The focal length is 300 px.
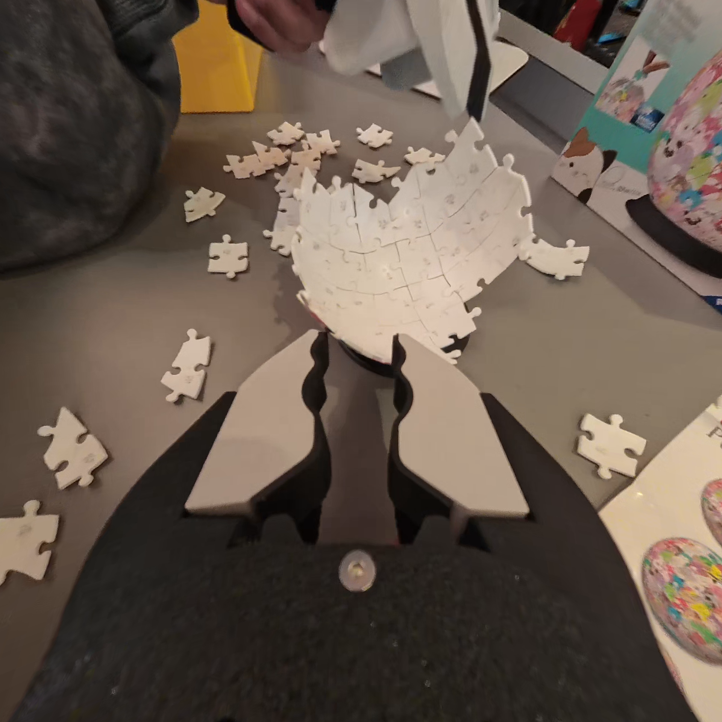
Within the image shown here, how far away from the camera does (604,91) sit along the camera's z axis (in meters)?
0.215

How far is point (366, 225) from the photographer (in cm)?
18.6

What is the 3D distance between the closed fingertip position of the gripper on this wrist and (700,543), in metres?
0.188

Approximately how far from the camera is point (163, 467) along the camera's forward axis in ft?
0.227

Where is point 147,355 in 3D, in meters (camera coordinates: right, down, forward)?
(-0.131, -0.004, 0.187)

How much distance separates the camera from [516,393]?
180mm

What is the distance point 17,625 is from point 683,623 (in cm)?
28.5

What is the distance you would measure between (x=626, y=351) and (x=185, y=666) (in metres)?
0.251

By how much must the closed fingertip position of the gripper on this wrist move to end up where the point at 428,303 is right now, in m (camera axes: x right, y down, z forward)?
(0.042, -0.024, 0.041)

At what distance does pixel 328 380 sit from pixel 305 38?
0.642ft

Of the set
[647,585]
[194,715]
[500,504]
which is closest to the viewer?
[194,715]

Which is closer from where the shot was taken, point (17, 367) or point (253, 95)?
point (17, 367)

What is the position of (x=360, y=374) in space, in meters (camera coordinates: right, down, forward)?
(0.000, 0.008, 0.184)

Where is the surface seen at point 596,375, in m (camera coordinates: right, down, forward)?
(0.144, 0.009, 0.186)

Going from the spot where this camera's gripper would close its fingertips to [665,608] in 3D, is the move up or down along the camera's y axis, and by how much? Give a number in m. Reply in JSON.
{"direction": "down", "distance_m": 0.120}

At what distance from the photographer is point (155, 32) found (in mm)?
177

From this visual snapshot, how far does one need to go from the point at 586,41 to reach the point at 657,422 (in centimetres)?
277.7

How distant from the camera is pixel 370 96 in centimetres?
33.3

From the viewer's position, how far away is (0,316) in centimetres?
19.6

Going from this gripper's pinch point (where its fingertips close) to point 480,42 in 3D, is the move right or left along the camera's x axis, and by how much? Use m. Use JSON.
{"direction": "right", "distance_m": 0.059}

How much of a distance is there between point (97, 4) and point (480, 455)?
0.285 metres

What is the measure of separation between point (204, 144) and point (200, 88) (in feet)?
0.189

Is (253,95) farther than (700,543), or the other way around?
(253,95)

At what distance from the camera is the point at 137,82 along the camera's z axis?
0.624 feet

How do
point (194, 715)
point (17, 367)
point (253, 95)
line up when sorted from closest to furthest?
point (194, 715) < point (17, 367) < point (253, 95)

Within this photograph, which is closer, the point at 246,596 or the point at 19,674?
the point at 246,596

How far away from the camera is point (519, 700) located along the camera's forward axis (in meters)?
0.038
